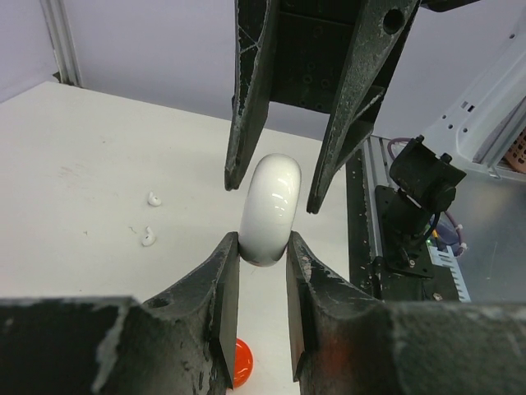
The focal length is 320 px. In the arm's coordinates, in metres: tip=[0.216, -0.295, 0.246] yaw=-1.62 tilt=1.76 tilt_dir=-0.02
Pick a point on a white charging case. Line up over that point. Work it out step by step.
White charging case: pixel (270, 210)
Going straight down, the gripper lands at: (262, 238)
Offset right in the picture ≈ 0.000 m
Offset up in the picture ≈ -0.016 m (as if seen from straight overhead; perspective puts the point's pixel above the landing spot)
Picture right, in the arm's axes = (cos(yaw), sin(yaw)) = (cos(-1.62), sin(-1.62)) = (-0.049, -0.999)
Picture up, in the arm's axes = (-sin(yaw), cos(yaw)) = (0.999, -0.049)
Move = offset right × picture right + offset up × picture up = 0.000 × (-0.049, -0.999) + (-0.016) × (0.999, -0.049) = (-0.016, 0.001) m
New position = tip + move = (0.216, -0.295) + (-0.016, 0.001) = (0.200, -0.294) m
Distance to move = √((-0.016)² + 0.001²) = 0.016 m
Lined up before moving (within 0.02 m)? 0.016 < 0.02, so yes
